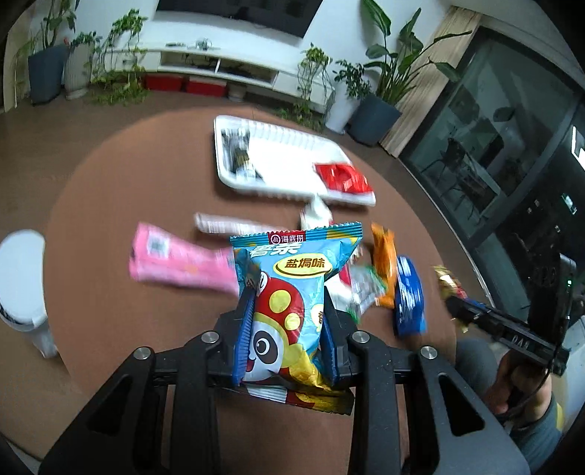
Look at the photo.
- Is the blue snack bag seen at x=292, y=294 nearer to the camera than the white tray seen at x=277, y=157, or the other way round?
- the blue snack bag
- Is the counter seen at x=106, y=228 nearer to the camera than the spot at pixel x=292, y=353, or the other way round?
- the spot at pixel x=292, y=353
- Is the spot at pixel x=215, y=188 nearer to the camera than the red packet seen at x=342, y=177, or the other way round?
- the spot at pixel x=215, y=188
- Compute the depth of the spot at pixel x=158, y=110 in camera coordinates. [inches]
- around 48.9 inches
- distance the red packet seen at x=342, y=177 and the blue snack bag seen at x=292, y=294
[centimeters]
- around 34.7 centimeters
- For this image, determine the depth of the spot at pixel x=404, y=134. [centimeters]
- around 218.0 centimeters
